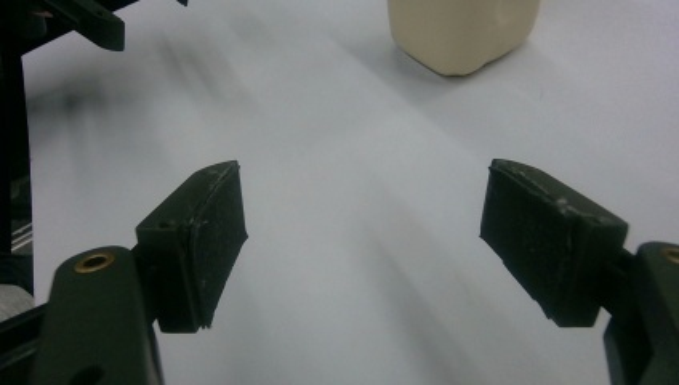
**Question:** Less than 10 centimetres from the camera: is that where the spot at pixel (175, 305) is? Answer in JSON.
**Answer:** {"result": true}

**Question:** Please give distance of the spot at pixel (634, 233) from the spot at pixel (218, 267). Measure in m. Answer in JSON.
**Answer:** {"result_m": 0.183}

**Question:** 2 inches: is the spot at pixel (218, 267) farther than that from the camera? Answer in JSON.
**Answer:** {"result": true}

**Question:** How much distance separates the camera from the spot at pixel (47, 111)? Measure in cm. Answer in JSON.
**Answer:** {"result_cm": 32.6}

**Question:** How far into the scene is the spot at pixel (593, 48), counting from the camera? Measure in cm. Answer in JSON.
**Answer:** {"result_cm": 23.4}

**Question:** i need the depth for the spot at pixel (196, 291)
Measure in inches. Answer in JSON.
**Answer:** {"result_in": 2.9}

